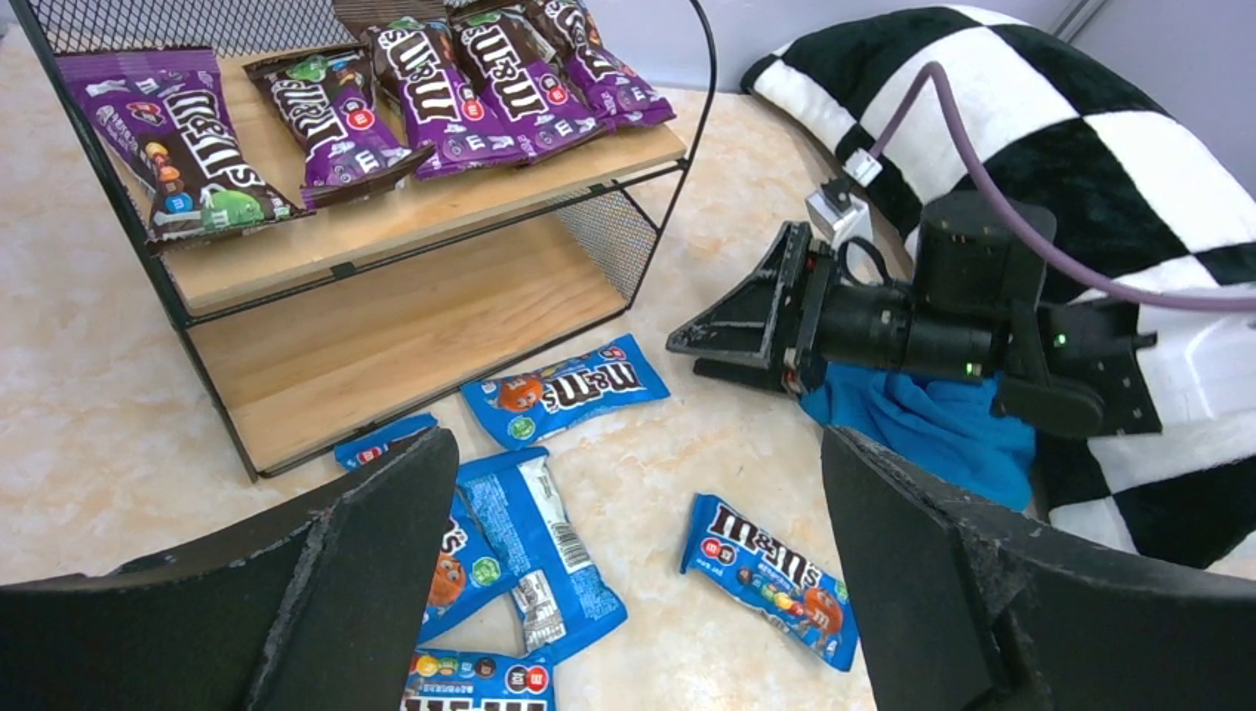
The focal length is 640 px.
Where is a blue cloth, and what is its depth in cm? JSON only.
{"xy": [926, 415], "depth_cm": 49.5}
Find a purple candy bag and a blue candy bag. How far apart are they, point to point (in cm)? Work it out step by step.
Purple candy bag: pixel (625, 102), depth ≈ 38.3 cm
Blue candy bag: pixel (773, 581), depth ≈ 41.6 cm
Gap across the image ≈ 31.3 cm
Depth gap = 41.6 - 38.3 = 3.3 cm
Straight-line distance = √(gap across the image² + depth gap²) = √(31.3² + 3.3²) = 31.5 cm
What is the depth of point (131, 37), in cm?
30.5
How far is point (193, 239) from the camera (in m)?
0.251
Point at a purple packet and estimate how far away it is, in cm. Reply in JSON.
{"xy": [145, 92], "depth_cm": 28.2}
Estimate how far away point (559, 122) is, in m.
0.357
